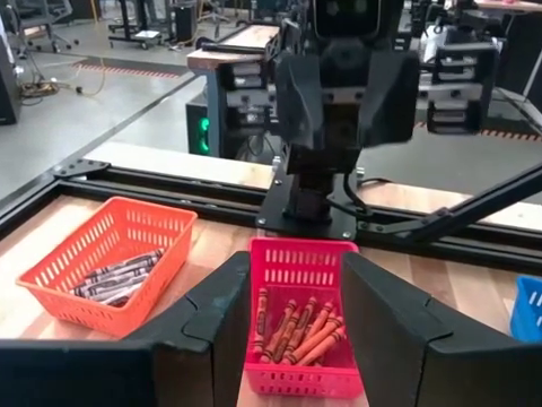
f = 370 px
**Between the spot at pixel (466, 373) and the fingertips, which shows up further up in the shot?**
The fingertips are further up in the shot.

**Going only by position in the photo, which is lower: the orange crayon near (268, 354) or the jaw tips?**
In the photo, the orange crayon near (268, 354) appears lower than the jaw tips.

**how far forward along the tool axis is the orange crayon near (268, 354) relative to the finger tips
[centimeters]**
Something like 16.5 cm.

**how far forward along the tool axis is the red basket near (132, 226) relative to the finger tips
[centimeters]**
Something like 31.4 cm.

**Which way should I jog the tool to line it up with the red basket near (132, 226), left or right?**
Left, judging by the image.

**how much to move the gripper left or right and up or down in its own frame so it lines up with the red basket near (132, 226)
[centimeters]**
Move 17.5 cm to the left and 12.0 cm down.

